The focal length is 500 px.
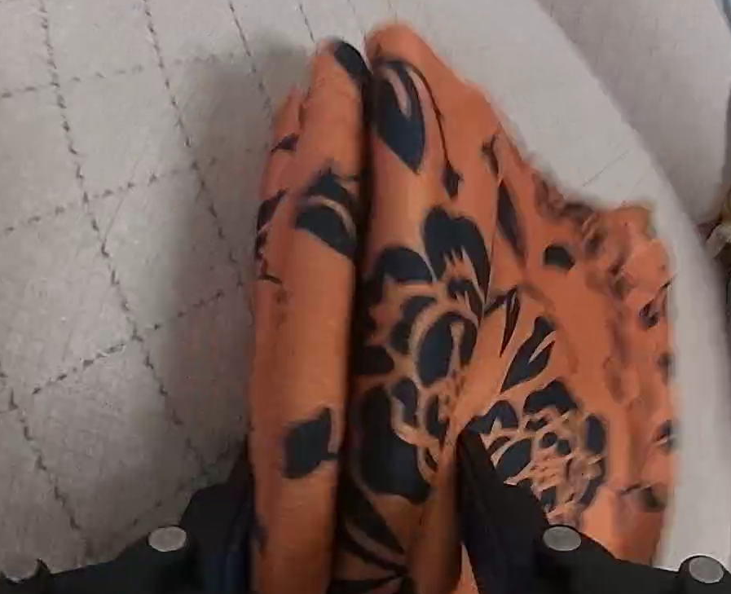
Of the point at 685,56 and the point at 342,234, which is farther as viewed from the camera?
the point at 685,56

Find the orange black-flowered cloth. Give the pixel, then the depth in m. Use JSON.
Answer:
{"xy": [426, 327], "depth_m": 0.103}

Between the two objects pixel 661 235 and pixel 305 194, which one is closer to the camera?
pixel 305 194

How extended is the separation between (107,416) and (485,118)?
0.135 meters

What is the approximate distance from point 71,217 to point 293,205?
2.09 inches

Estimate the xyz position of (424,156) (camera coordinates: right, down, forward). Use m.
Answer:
(0.014, -0.033, 0.115)

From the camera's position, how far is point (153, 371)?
107mm

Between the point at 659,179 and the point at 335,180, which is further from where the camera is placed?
the point at 659,179

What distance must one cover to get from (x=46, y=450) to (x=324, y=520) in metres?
0.060

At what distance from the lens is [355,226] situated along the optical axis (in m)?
0.107

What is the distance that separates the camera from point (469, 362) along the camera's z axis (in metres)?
0.119

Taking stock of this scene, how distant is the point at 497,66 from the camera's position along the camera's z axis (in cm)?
28.4

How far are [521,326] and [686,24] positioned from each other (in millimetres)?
571

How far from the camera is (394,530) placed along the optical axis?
0.296ft

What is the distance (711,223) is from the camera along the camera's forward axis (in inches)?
27.14

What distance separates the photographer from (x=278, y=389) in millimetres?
92

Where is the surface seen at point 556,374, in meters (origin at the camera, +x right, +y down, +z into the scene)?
(0.061, 0.024, 0.151)

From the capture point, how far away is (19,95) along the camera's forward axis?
95 millimetres
